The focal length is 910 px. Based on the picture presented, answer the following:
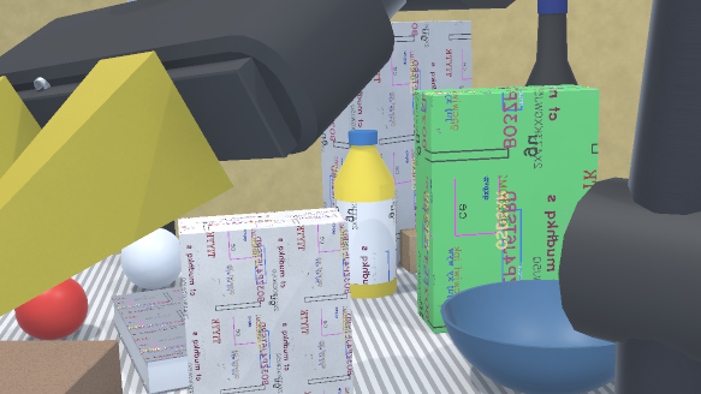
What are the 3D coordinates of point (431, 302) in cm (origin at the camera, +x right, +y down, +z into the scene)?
(7.3, 9.6, 82.3)

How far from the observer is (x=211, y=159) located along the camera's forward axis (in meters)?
0.220

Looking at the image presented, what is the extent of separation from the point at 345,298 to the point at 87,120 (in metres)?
0.351

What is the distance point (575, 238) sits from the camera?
47.3 centimetres

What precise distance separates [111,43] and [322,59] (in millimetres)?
66

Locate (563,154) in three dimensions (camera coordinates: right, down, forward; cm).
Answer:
(19.2, -3.9, 81.0)

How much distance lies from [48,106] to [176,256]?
2.434ft

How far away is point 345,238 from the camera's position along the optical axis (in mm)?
531

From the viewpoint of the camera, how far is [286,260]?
20.71 inches

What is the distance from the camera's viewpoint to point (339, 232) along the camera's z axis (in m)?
0.529

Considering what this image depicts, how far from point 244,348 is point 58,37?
0.291 meters

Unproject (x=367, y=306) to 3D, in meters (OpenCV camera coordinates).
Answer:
(0.017, 0.110, 0.906)

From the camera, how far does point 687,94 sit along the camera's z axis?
443 mm

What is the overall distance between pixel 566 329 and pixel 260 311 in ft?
1.094

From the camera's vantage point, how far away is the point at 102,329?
2.846 feet

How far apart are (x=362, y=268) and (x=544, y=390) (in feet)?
1.021

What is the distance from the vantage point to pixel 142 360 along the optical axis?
0.731m

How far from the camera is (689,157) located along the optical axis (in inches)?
17.38
